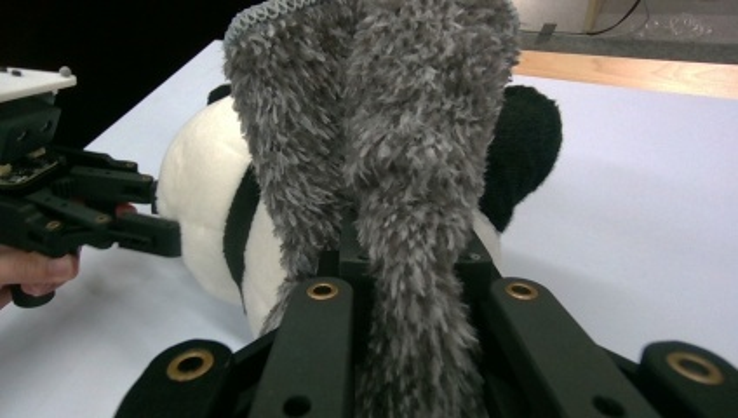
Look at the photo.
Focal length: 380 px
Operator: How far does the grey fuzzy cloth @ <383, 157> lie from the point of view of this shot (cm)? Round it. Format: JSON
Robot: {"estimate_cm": 8}
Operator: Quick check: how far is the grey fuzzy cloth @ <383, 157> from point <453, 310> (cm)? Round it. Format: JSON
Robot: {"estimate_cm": 3}
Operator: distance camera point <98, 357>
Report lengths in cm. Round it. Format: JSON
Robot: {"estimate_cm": 29}
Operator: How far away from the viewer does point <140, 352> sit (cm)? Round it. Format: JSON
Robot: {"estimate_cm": 28}
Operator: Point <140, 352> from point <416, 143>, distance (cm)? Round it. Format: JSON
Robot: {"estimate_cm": 29}
